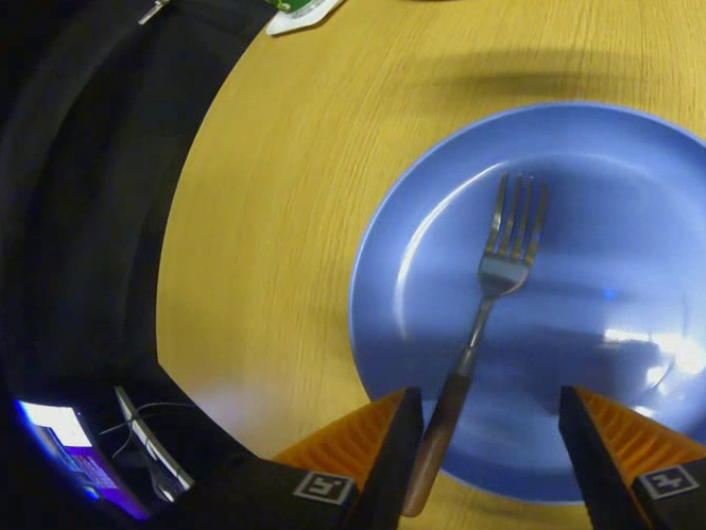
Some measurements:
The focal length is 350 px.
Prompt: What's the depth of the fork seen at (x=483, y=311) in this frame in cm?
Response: About 15.3 cm.

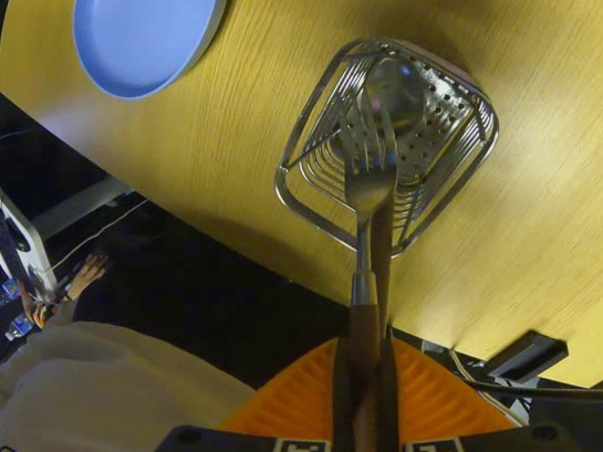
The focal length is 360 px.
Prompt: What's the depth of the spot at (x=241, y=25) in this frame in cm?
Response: About 23.5 cm.

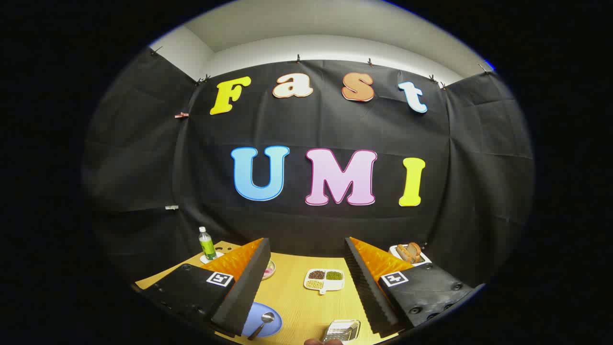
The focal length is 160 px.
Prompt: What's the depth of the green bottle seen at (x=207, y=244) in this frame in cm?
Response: About 53.8 cm.

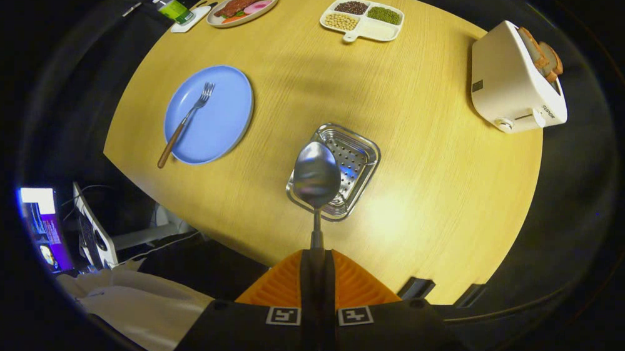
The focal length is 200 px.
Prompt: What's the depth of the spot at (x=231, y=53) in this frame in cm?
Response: About 33.6 cm.

